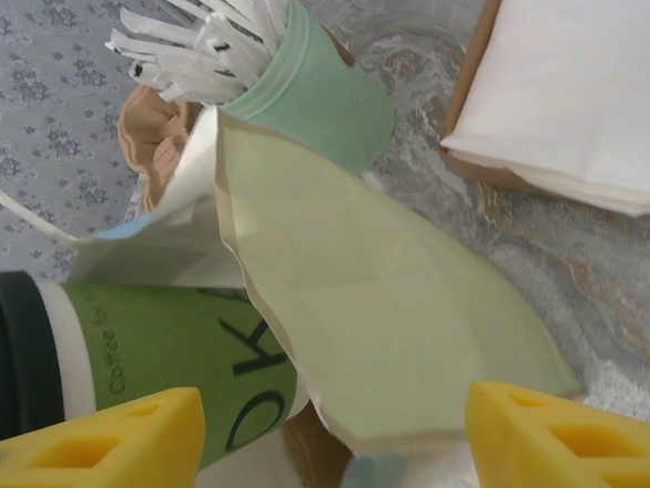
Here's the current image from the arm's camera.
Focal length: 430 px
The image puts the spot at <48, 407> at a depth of 11 cm.
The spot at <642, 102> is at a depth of 26 cm.
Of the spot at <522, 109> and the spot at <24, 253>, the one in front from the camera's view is the spot at <522, 109>.
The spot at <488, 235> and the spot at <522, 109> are 10 cm apart.
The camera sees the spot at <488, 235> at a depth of 34 cm.
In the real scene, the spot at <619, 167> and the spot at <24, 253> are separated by 74 cm, point to point.
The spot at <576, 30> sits 29 cm from the camera.
